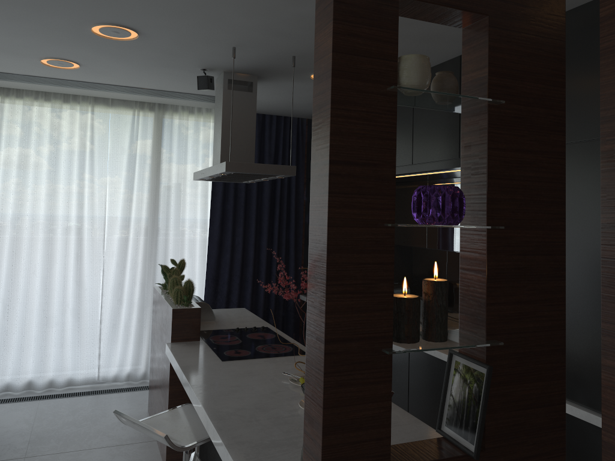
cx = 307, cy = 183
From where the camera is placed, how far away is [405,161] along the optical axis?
370cm

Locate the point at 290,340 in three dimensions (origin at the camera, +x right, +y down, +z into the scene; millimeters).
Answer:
(-109, 1001, 3369)

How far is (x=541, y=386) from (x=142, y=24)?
250cm

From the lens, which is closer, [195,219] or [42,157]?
[42,157]

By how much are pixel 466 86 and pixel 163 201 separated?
396cm

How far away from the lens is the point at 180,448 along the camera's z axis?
6.78 feet

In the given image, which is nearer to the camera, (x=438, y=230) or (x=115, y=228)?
(x=438, y=230)

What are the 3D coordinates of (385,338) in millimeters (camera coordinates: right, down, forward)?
(183, 363, 1240)

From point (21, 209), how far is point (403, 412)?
146 inches

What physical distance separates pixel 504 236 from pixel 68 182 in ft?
13.7

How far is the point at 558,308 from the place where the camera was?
4.75ft

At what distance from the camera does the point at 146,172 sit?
495 centimetres

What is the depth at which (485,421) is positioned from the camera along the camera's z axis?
1.34m

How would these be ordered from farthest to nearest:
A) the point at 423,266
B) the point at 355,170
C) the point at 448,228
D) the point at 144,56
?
the point at 423,266, the point at 448,228, the point at 144,56, the point at 355,170

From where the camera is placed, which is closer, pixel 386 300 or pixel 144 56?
pixel 386 300

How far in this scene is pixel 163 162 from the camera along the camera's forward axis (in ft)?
16.4

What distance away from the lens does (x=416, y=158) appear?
141 inches

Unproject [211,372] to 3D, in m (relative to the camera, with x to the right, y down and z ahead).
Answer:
(-0.48, 0.95, 2.65)

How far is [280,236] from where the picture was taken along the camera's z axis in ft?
17.5

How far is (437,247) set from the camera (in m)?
4.09

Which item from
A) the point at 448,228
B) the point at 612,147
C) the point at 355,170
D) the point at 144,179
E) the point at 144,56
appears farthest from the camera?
the point at 144,179

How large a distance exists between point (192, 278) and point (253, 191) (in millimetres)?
1013

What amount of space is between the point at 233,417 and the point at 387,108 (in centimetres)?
144
